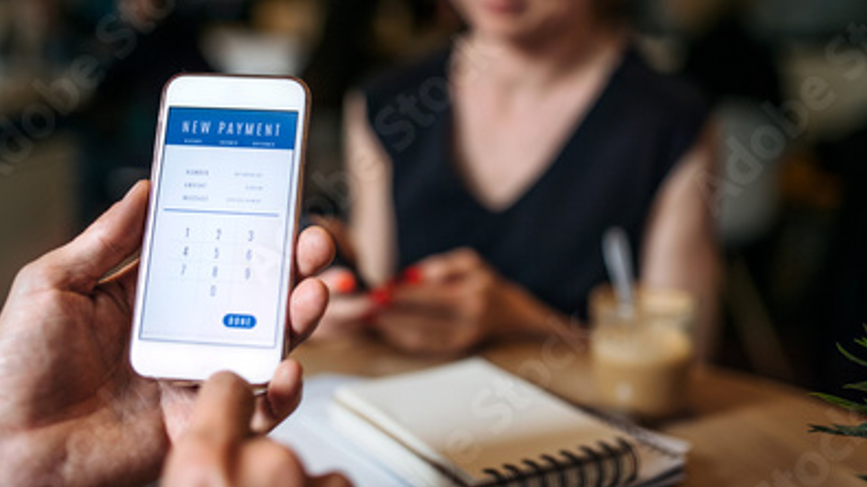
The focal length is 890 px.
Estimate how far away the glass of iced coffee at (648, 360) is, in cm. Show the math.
Endpoints: (642, 286), (642, 418)
True size ≈ 13.1 cm
Size in the image = 418 − 286 = 132 px
Distance from the camera = focal length × true size / size in the image = 890 × 13.1 / 132 = 88.3 cm
